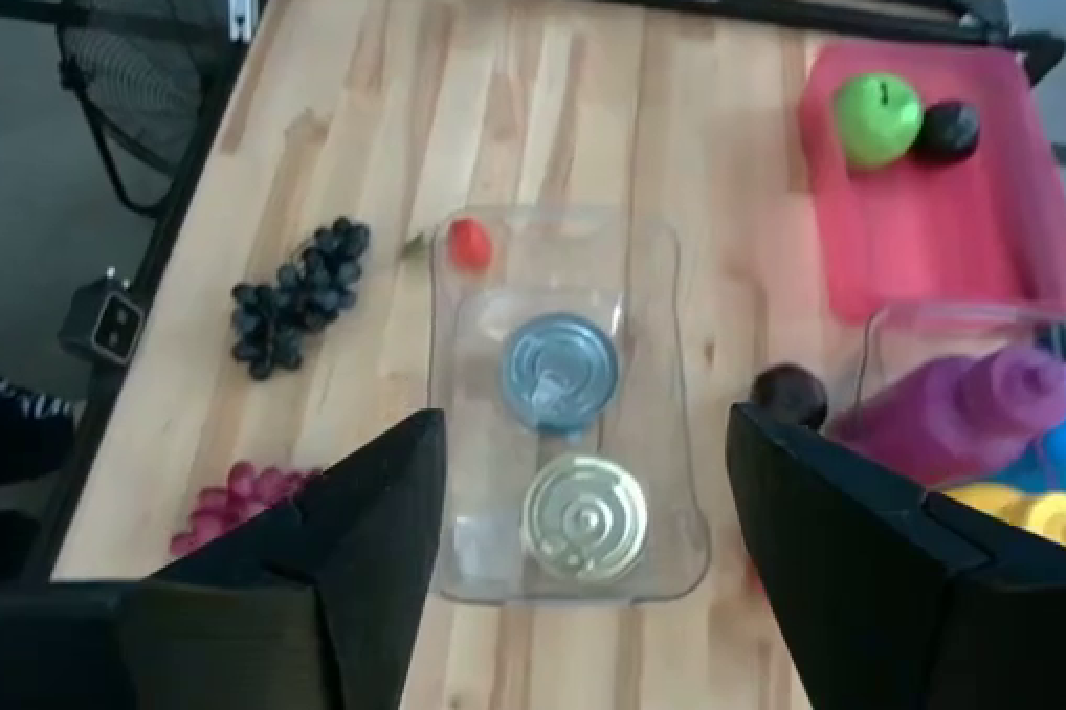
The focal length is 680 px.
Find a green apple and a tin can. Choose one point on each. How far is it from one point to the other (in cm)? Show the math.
Green apple: at (878, 105), depth ≈ 56.5 cm
Tin can: at (585, 503), depth ≈ 45.4 cm
Difference in the image plane ≈ 39.5 cm
Depth difference = 56.5 − 45.4 = 11.1 cm
Straight-line distance = √(difference in the image plane² + depth difference²) = √(39.5² + 11.1²) = 41.0 cm
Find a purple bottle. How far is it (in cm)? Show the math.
Location: (951, 424)
Edges: (943, 360), (967, 479)
Apparent size = √((967 − 943)² + (479 − 360)²) = 121 px
True size ≈ 7.0 cm
Distance from the camera = focal length × true size ÷ apparent size = 680 × 7.0 ÷ 121 = 39.3 cm
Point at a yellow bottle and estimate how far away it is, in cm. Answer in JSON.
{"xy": [1054, 514], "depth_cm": 32.8}
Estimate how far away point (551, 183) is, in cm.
60.3
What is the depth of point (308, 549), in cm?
6.3
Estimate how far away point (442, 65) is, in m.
0.647
